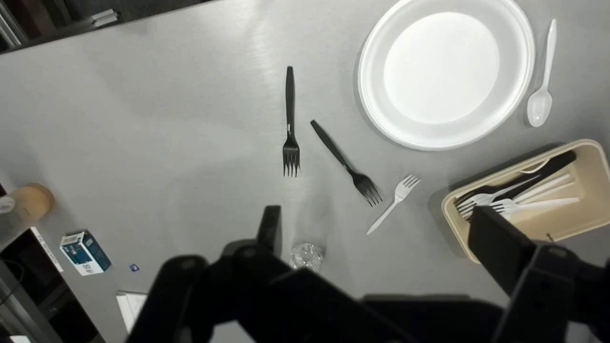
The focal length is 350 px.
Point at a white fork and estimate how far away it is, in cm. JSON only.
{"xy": [411, 180], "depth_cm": 57.5}
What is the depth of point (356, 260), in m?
0.67
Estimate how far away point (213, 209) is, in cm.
66.2
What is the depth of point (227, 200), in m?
0.65
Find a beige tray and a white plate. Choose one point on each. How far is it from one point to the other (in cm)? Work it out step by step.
Beige tray: at (558, 223), depth: about 54.7 cm
White plate: at (445, 68), depth: about 48.8 cm
Offset across the image: about 30.0 cm
Depth offset = 54.7 - 48.8 = 5.9 cm
Total distance = sqrt(offset across the image^2 + depth offset^2) = sqrt(30.0^2 + 5.9^2) = 30.6 cm
